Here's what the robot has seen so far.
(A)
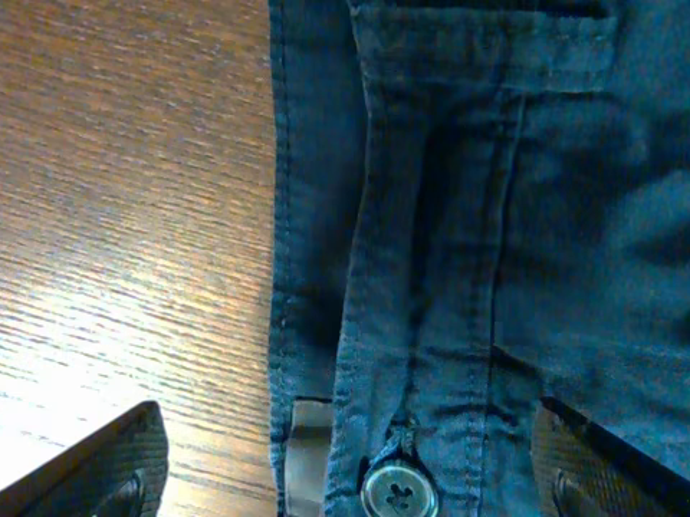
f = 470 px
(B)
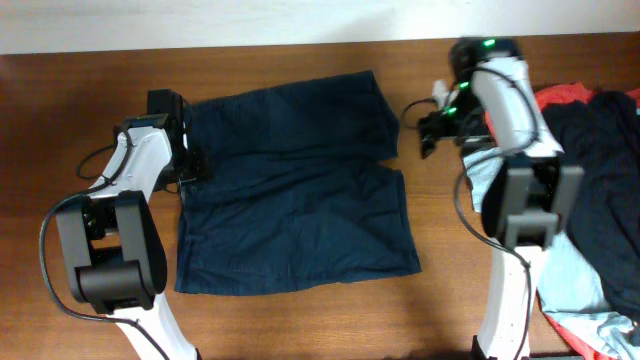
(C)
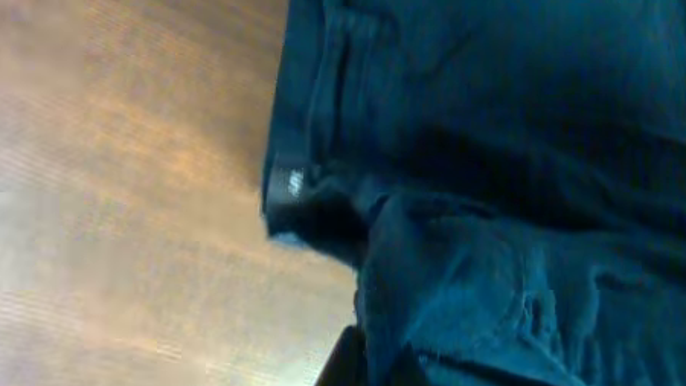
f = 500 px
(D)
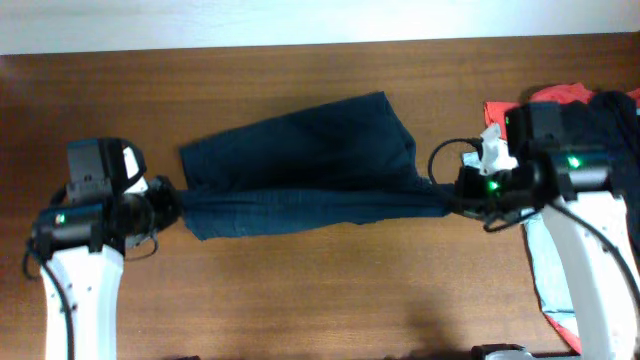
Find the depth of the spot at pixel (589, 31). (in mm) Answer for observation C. 320
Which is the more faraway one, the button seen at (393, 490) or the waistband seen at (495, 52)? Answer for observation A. button
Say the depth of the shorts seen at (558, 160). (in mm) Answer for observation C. 317
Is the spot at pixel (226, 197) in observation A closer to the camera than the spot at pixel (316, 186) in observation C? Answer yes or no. yes
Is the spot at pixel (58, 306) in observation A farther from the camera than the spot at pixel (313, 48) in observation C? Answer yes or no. no
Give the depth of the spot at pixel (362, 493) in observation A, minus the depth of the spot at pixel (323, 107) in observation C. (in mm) -168
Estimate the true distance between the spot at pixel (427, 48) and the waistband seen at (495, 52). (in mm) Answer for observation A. 13
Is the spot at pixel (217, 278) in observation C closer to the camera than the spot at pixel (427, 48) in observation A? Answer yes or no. no
